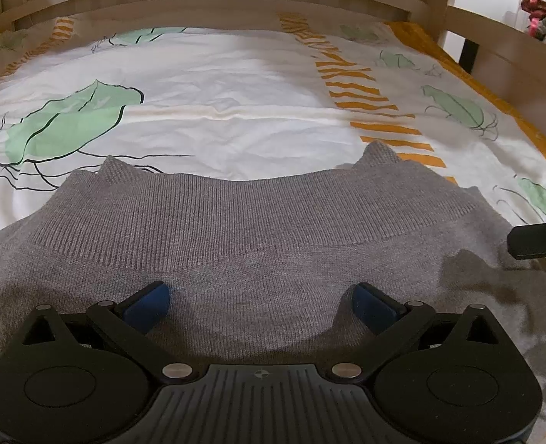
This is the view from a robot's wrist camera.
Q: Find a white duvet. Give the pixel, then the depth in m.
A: (225, 109), 0.305 meters
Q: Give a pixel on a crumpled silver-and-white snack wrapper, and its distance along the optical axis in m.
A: I can't see the crumpled silver-and-white snack wrapper here.
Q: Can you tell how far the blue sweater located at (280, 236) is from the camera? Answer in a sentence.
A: I don't see the blue sweater anywhere in the frame.
